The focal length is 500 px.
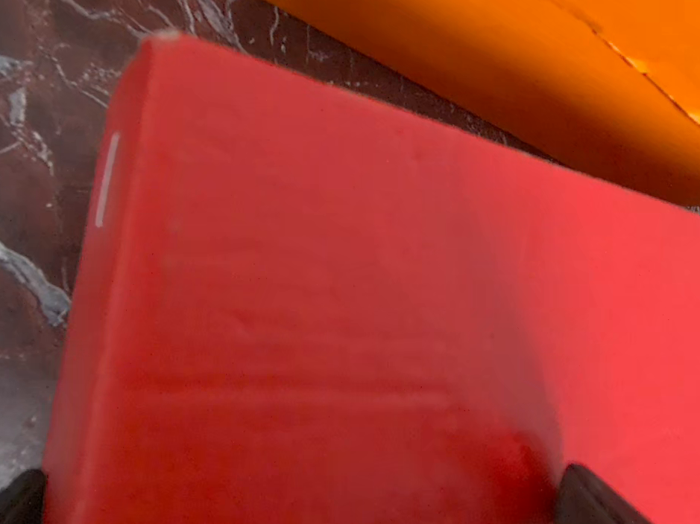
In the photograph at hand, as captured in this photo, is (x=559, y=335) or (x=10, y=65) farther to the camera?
(x=10, y=65)

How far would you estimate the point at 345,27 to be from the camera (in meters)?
0.186

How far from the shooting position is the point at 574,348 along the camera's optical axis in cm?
10.5

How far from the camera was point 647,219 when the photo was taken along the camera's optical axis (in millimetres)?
116

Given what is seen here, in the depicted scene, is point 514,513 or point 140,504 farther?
point 514,513

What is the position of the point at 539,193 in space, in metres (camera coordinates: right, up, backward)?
(0.036, 0.013, -0.100)

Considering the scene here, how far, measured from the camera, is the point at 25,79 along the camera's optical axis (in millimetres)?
142

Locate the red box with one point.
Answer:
(440, 303)

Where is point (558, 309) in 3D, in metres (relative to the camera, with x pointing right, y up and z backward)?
(0.039, -0.008, -0.102)

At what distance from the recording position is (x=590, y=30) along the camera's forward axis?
0.153 m

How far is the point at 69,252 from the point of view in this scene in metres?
0.155

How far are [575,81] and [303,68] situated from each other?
0.101 m

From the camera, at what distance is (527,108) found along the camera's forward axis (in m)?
0.219

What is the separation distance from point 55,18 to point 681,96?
209 mm

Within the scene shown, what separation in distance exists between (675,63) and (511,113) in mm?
75

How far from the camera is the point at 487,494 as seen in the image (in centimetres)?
9.5

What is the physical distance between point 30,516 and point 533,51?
18.2cm

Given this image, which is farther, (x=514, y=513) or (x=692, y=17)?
(x=692, y=17)
